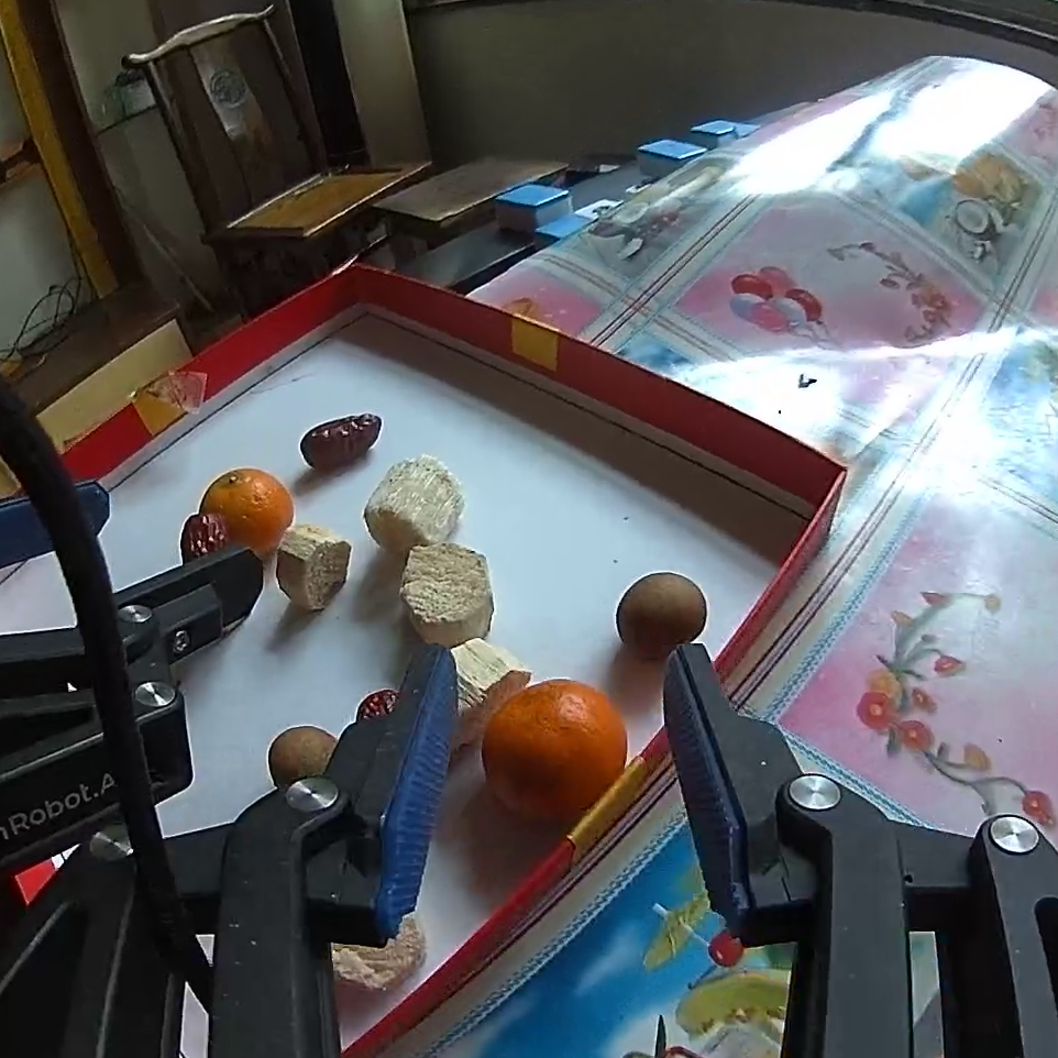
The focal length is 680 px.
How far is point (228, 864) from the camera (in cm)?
6.3
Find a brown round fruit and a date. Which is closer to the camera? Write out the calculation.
Brown round fruit: pixel (663, 608), depth: about 18.1 cm
Date: pixel (333, 444), depth: about 25.0 cm
Comparison: 18.1 < 25.0
Closer to the camera: brown round fruit
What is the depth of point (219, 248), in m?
1.43
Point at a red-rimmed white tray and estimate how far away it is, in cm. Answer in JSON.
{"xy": [602, 474], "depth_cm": 24.4}
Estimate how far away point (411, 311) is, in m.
0.32
